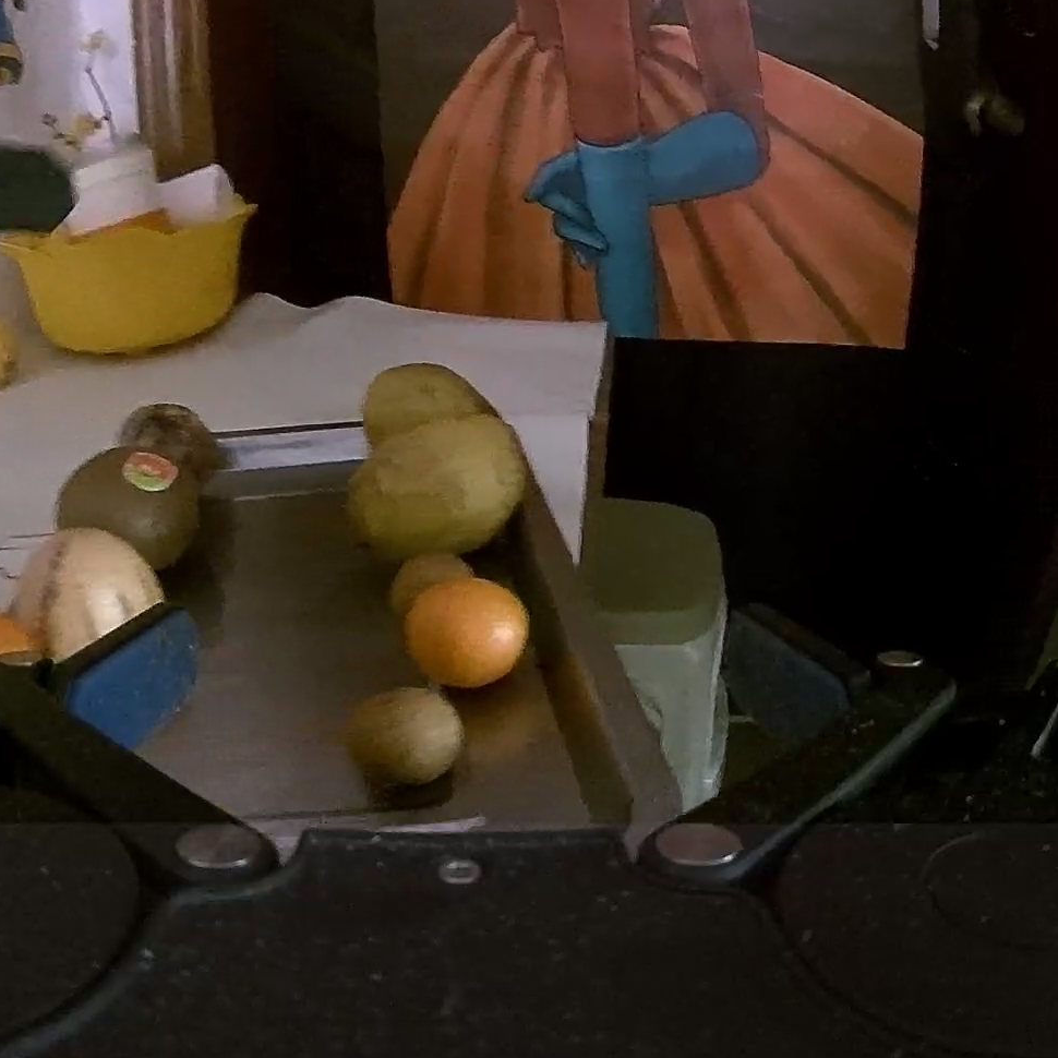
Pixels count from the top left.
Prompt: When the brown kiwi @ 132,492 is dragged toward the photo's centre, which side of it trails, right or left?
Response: Left.

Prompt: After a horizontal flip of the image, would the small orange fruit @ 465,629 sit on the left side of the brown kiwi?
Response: Yes.

